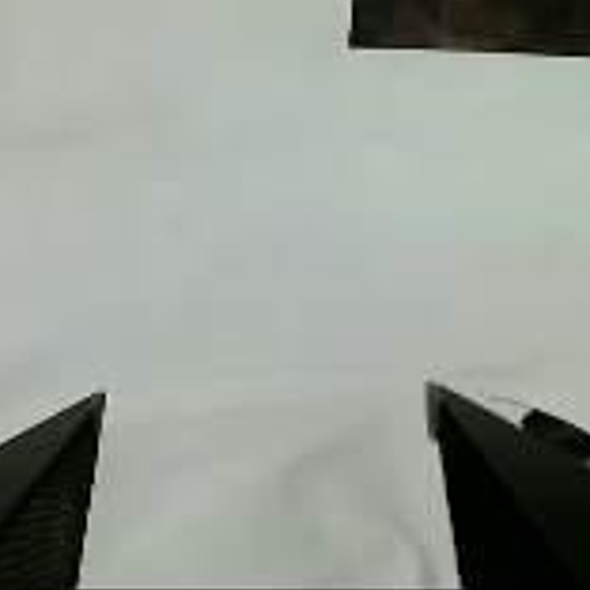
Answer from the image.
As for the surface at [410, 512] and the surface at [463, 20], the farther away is the surface at [410, 512].
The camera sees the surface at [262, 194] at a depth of 9.9 inches.
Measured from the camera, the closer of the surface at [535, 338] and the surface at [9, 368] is the surface at [9, 368].
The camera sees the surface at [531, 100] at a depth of 11.1 inches.
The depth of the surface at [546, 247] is 12.1 inches.
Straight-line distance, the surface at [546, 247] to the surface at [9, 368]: 7.0 inches.
